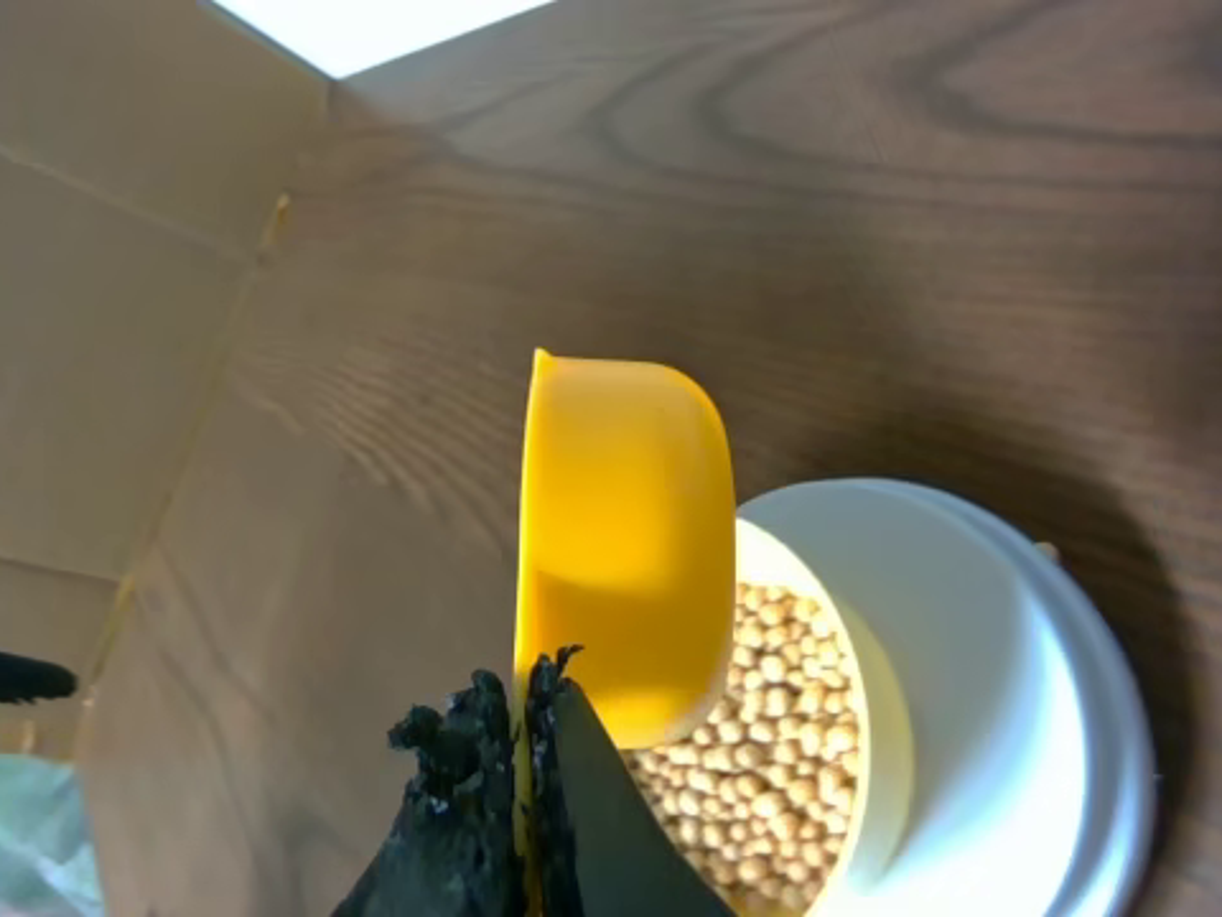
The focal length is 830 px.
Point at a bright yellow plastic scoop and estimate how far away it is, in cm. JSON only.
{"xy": [630, 472], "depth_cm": 12.2}
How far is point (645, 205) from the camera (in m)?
0.43
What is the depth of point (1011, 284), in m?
0.27
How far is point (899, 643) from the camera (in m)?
0.22
